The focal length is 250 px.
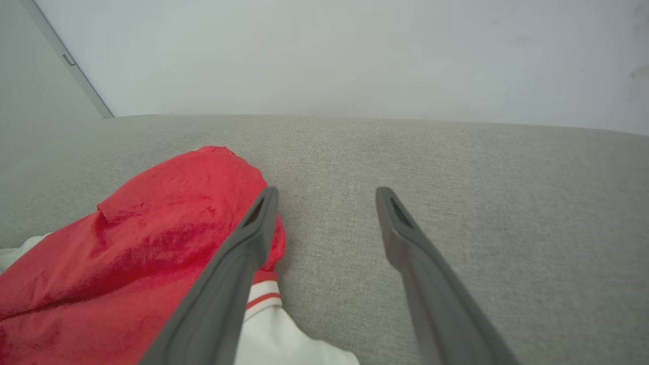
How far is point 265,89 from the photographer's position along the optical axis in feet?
2.026

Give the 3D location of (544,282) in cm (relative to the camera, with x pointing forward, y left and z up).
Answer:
(16.6, -15.5, -7.2)

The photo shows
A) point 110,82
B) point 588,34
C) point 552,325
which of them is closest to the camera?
point 552,325

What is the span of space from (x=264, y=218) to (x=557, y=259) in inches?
8.65

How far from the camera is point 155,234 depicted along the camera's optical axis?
18.4 centimetres

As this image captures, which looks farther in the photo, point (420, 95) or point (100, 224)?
point (420, 95)

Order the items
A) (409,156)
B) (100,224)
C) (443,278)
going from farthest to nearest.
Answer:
(409,156) > (100,224) > (443,278)

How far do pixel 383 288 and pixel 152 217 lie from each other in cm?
19.2

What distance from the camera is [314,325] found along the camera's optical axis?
6.47 inches

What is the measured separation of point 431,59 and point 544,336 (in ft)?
1.538

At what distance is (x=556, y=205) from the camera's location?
0.699ft

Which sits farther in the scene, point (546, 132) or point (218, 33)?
point (218, 33)

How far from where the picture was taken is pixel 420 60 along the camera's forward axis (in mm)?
479

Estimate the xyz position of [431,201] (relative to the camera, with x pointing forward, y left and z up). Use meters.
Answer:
(0.232, -0.102, -0.020)

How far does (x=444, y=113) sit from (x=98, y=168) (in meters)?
0.632

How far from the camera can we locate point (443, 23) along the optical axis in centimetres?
43.0

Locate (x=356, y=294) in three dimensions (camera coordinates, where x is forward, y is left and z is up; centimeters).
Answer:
(17.6, -2.4, -8.2)

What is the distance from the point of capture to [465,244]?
0.195m

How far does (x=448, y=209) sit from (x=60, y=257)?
328 mm

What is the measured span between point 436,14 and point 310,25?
0.235 m

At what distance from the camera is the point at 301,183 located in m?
0.272

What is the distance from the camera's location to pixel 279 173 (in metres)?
0.289

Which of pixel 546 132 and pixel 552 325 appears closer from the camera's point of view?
pixel 552 325
